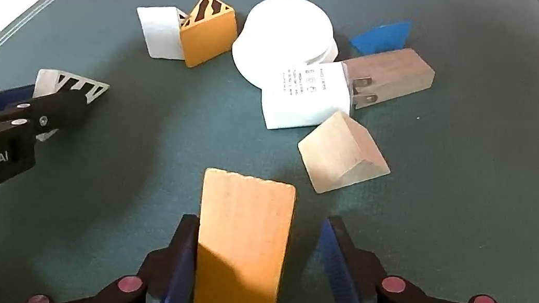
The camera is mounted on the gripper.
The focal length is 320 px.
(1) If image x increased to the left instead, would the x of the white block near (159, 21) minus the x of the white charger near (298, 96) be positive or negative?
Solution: positive
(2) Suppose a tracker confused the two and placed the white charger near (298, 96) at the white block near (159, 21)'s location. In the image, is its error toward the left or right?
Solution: left
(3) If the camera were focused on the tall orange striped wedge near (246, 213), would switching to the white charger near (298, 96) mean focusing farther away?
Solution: yes
